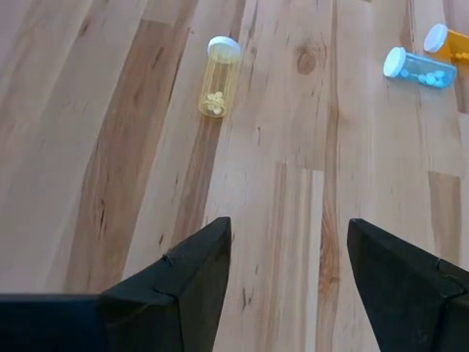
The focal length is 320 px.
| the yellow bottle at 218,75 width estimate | 2.8 centimetres |
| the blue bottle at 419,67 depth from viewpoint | 29.3 centimetres |
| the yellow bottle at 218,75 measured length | 6.5 centimetres |
